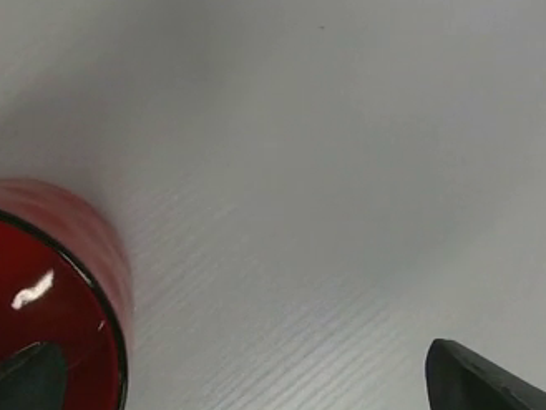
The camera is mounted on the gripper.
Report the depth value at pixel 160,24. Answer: 23 centimetres.
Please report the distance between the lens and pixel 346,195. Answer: It's roughly 25 centimetres from the lens.
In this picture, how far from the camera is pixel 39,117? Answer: Its depth is about 23 centimetres.
